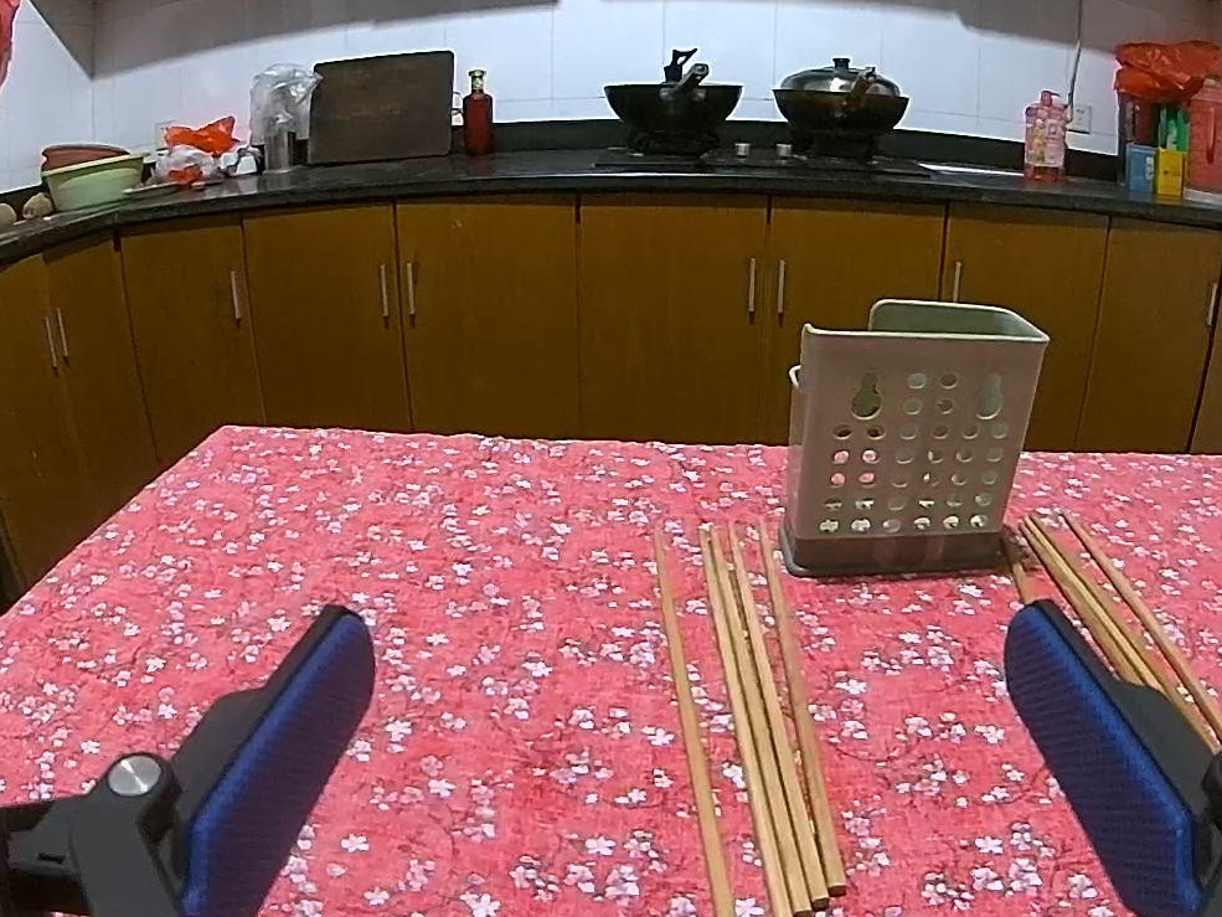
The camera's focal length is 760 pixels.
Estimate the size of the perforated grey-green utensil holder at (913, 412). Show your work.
True span ≈ 15.6 cm
Edges: (907, 571), (923, 301)
Span in pixels = √((923 - 907)² + (571 - 301)²) = 270 px
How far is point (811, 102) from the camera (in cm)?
162.7
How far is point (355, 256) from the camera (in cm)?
145.4
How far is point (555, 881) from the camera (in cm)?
22.4
